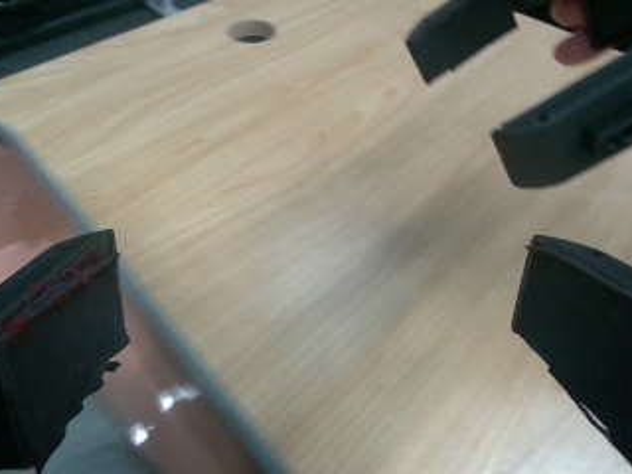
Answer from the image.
Question: Camera distance of the spot at (435, 241)? I need it in m.
Answer: 0.286

Question: Which would the camera see as farther away: the spot at (259, 417) or the spot at (151, 125)?
Answer: spot at (151, 125)

Question: depth of the spot at (356, 320)
I need it in m.
Answer: 0.245

Question: Depth estimate for the spot at (431, 259), please. I need it in m.
Answer: 0.277

Question: What's the range from the camera to the spot at (405, 401)? I need it in m.
Answer: 0.219

